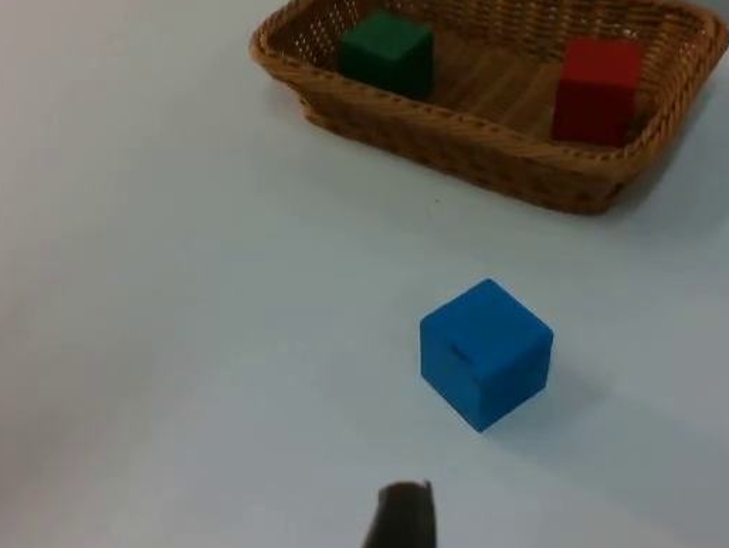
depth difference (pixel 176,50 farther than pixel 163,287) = 18.5 cm
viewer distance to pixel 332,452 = 45.0 cm
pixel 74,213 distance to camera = 59.2 cm
